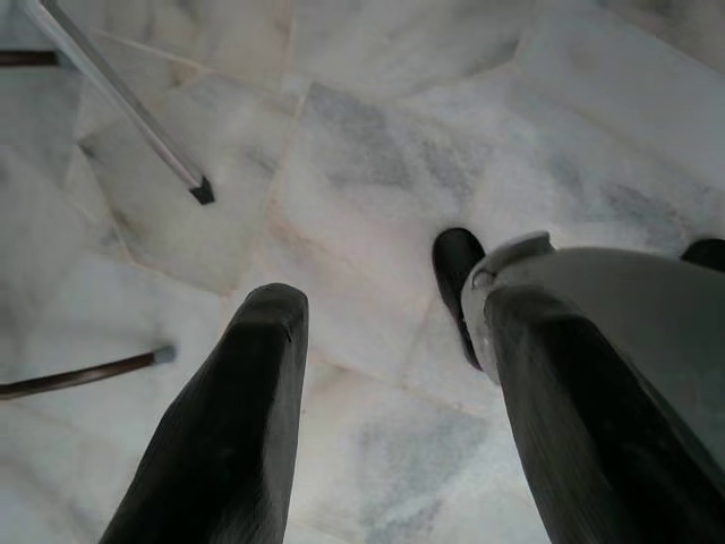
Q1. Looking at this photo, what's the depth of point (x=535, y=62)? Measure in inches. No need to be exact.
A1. 23 in

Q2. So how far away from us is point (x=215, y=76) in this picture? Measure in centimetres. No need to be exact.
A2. 64 cm

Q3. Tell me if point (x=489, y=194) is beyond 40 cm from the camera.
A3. yes

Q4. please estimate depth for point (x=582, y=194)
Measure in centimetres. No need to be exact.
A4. 59 cm

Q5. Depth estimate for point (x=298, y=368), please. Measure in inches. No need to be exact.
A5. 4 in

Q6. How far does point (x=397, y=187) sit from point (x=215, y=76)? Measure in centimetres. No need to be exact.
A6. 30 cm

